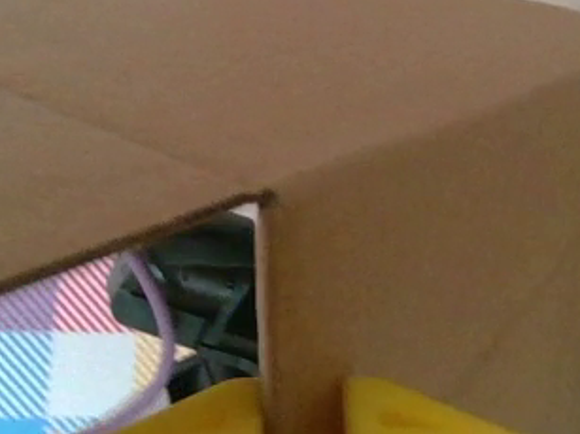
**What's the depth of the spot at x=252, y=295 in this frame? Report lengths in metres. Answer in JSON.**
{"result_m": 0.386}

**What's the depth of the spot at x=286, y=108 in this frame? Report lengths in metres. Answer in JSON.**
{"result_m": 0.104}

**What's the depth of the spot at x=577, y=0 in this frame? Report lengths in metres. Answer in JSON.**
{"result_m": 0.401}

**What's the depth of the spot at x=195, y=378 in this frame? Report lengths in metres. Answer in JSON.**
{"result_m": 0.419}

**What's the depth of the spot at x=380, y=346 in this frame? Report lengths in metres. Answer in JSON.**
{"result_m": 0.105}

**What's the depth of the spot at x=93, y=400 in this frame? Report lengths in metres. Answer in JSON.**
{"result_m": 0.810}

